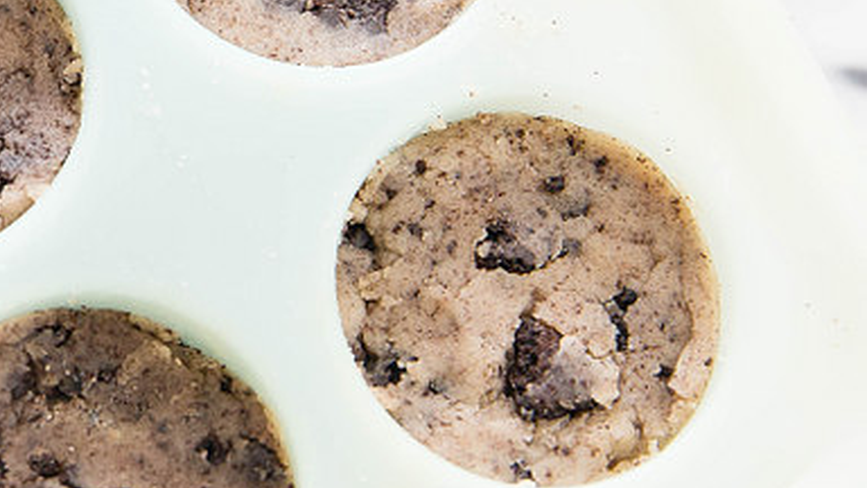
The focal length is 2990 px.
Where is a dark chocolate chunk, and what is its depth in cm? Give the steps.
Position in the image: (540, 376)
Endpoints: (520, 321), (561, 419)
Span in the image = √((561 − 520)² + (419 − 321)²) = 106 px
Actual span ≈ 1.1 cm
Depth = focal length × actual span / span in the image = 2990 × 1.1 / 106 = 31.0 cm
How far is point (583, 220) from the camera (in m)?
0.317
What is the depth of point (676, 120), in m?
0.310
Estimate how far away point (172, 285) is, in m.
0.304
